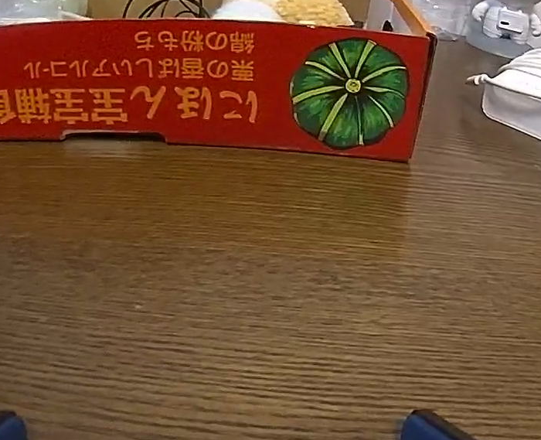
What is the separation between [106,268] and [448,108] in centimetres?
26.9

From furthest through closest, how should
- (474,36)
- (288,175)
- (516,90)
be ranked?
(474,36) > (516,90) > (288,175)

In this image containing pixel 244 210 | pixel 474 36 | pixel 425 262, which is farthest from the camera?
pixel 474 36

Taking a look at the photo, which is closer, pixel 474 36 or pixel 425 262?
pixel 425 262

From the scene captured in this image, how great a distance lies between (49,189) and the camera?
26.0 cm

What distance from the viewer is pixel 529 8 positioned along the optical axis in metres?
0.526

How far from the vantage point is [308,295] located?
0.676 feet

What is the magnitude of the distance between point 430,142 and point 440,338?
16.5cm

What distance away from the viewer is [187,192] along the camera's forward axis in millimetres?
262

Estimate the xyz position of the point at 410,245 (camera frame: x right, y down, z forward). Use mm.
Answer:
(59, 10, 237)

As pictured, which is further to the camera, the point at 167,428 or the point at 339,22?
the point at 339,22

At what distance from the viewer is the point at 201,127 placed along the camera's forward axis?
0.294 m

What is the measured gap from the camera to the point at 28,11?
41.1 centimetres

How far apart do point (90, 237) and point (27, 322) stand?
54 millimetres

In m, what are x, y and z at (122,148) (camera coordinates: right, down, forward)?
(-0.078, -0.039, 0.297)

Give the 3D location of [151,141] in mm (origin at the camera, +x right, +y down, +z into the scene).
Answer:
(-64, -43, 306)

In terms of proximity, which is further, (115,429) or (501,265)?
(501,265)

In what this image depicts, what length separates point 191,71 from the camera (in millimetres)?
277

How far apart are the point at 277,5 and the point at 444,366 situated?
31.0 centimetres

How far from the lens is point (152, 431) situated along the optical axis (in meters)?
0.151

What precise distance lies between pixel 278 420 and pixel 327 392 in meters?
0.019

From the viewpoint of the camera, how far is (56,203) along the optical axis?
25.0cm

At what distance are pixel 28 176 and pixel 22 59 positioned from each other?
0.064 m
